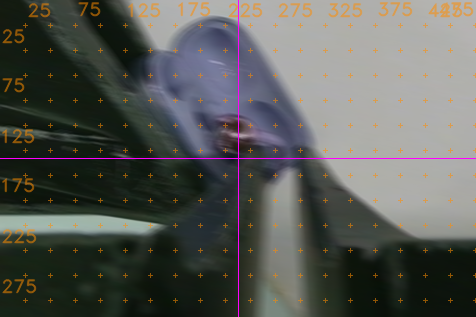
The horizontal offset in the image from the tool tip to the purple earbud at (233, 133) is 14 millimeters left.
